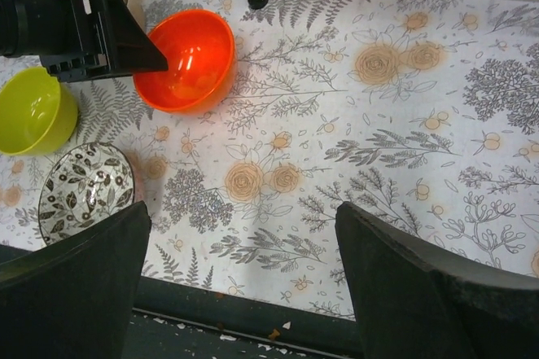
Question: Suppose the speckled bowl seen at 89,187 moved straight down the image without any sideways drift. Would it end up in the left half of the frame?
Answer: yes

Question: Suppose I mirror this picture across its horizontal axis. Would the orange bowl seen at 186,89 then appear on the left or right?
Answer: left

